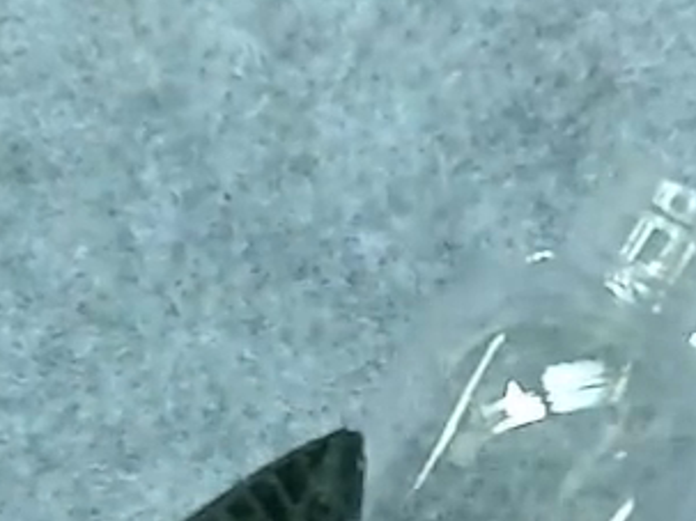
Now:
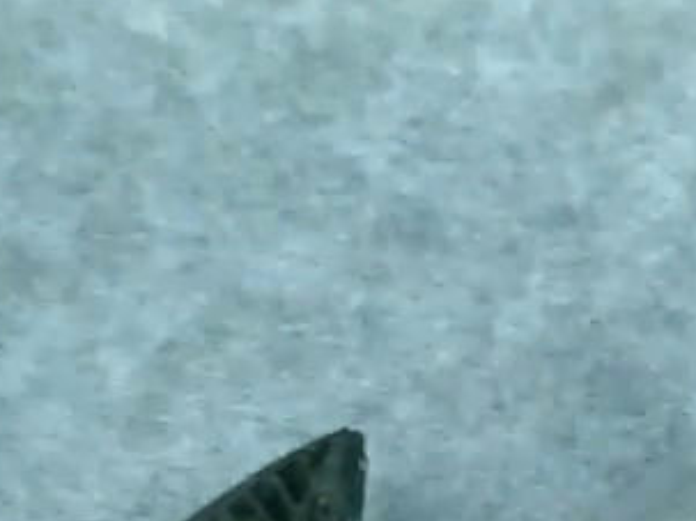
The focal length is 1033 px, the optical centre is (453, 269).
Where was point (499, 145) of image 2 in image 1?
[62, 56]
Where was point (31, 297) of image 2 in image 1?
out of view
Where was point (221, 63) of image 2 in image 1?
out of view
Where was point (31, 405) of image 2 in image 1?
out of view
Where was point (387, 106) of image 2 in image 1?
out of view
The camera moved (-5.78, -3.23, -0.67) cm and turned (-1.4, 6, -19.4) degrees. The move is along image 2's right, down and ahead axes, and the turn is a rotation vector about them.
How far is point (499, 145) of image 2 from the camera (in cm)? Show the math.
Match in image 1: (62, 56)
Lens distortion: small
With the camera's turn undone = (62, 56) rotated by (1.4, -6, 19.4) degrees = (36, -122)
Shift in x = 36 - 499 = -463 px
Pixels from centre = 36 - 453 = -417 px
Depth = (focal length * move right - pixels from centre * move ahead) / shift = (1033 * (-5.78) - (-417) * (-0.67)) / (-463) = (-5970.74 - 279.39) / (-463) = -6250.13 / (-463) = 13.5 cm
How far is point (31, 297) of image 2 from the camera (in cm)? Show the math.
Match in image 1: out of view, so can't triangulate
Depth ≈ 13.8 cm
